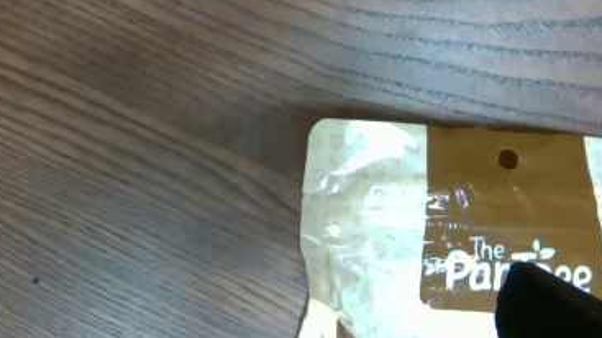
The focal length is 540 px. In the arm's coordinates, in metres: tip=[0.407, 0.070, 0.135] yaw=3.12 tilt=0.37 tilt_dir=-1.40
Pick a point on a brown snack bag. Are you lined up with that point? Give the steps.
Brown snack bag: pixel (440, 204)
Spot straight below the gripper: (260, 144)
Error right in the picture: about 0.065 m
Error up in the picture: about -0.013 m
Picture right, in the arm's axes = (cos(yaw), sin(yaw)) = (cos(3.12), sin(3.12)) = (-1.000, 0.022)
Picture up, in the arm's axes = (-sin(yaw), cos(yaw)) = (-0.022, -1.000)
Move = error right * picture right + error up * picture up = 0.065 * (-1.000, 0.022) + (-0.013) * (-0.022, -1.000) = (-0.065, 0.014) m
Target = tip + move = (0.407, 0.070) + (-0.065, 0.014) = (0.342, 0.084) m
Distance to move = sqrt((-0.065)^2 + 0.014^2) = 0.066 m
Lined up (within 0.02 m)? 0.066 >= 0.02, so no
